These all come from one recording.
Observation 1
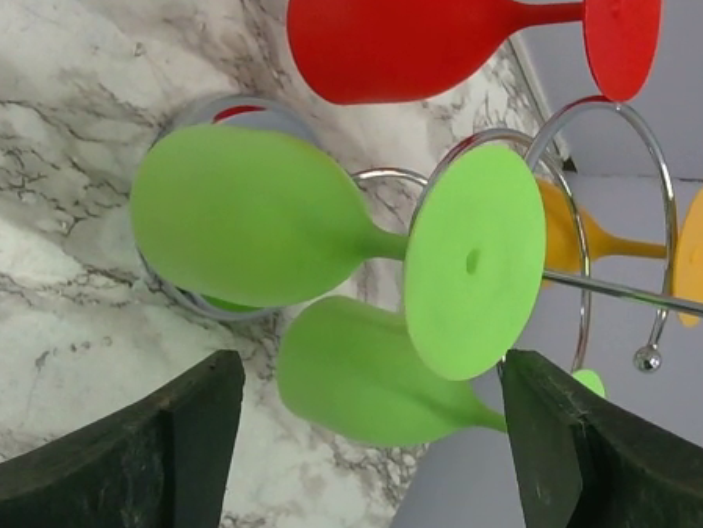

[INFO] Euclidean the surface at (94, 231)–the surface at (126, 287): 38 mm
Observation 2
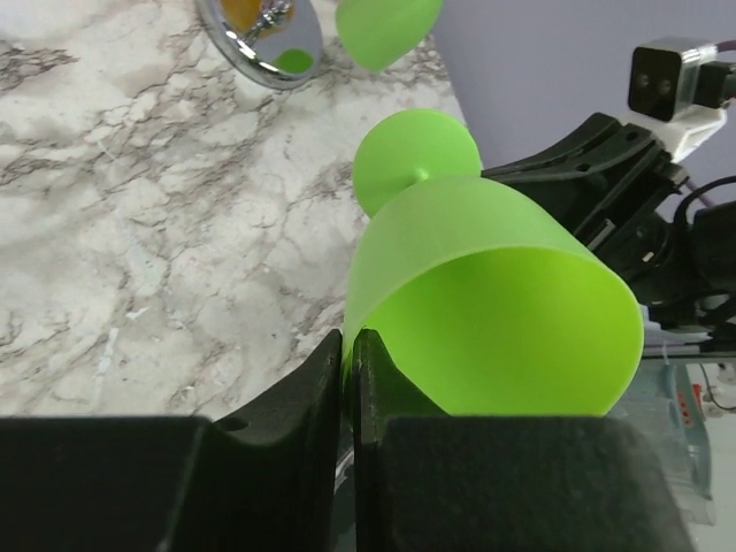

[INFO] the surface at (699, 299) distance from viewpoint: 326 mm
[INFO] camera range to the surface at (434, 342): 182 mm
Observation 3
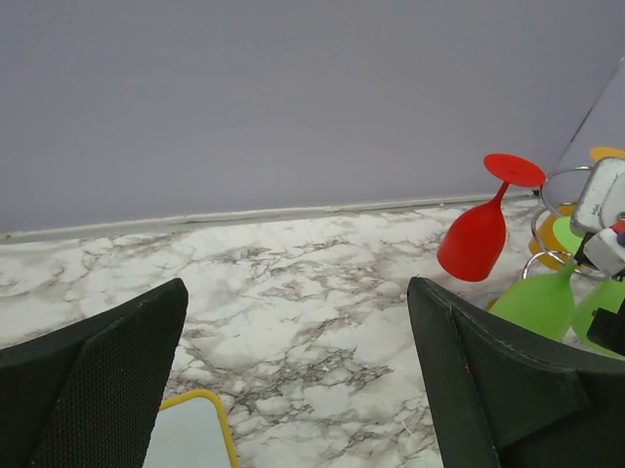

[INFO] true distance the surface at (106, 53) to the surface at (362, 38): 355 mm
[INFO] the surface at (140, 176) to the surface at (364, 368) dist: 457 mm
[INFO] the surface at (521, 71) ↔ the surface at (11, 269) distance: 902 mm
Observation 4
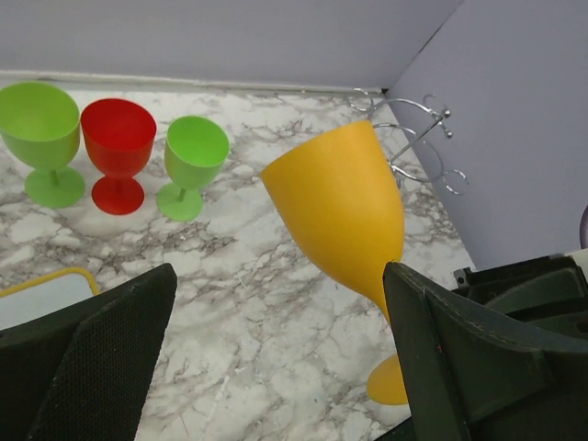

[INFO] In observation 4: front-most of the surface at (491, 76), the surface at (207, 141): The surface at (207, 141)
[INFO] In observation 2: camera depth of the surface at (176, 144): 405 mm
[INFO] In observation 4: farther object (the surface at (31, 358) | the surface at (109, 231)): The surface at (109, 231)
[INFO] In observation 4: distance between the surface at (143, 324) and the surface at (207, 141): 432 mm
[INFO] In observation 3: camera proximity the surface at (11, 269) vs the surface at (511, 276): The surface at (11, 269)
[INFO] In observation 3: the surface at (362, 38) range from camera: 571 mm
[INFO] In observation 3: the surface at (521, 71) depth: 695 mm
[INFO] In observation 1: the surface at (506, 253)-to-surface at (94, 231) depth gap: 145 mm
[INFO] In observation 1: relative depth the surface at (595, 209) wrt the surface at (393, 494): 144 mm
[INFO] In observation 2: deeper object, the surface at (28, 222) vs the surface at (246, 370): The surface at (246, 370)
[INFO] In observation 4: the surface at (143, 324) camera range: 116 mm
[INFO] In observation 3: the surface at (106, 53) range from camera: 488 mm
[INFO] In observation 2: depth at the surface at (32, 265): 318 mm
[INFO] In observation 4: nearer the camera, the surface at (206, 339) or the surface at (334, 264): The surface at (334, 264)
